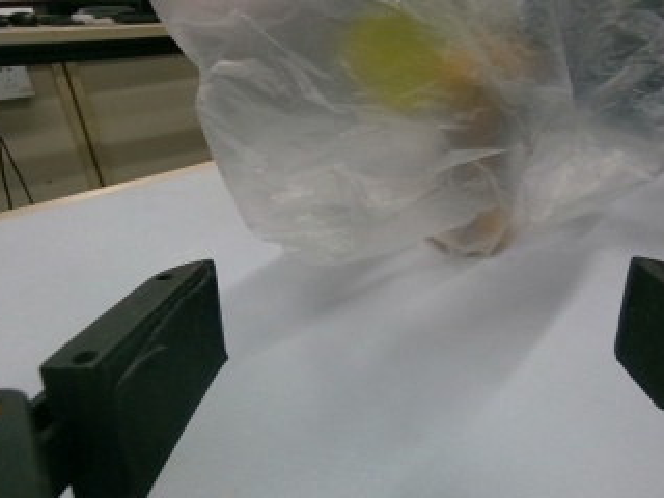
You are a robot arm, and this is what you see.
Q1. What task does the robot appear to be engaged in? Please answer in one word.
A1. Grasping

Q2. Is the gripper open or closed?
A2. The gripper is open.

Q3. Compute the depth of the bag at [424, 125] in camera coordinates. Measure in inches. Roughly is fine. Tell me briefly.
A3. Somewhere near 8 in.

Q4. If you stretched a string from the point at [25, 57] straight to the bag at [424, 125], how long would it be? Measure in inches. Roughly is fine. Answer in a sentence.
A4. That's roughly 40 in.

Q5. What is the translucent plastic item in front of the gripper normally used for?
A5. It is normally used for holding and carrying items.

